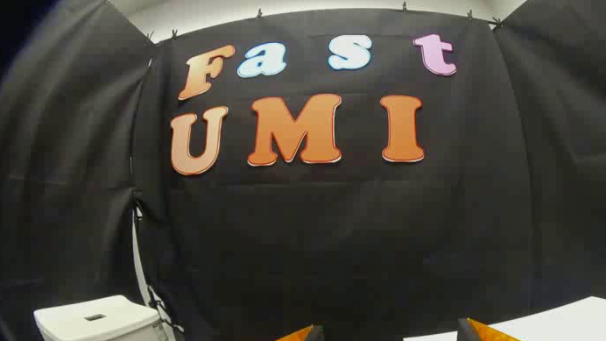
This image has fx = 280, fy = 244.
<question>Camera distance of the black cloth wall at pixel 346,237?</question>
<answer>108.3 cm.</answer>
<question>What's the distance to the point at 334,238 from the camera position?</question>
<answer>109.5 cm.</answer>
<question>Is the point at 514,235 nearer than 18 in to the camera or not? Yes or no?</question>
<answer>No.</answer>
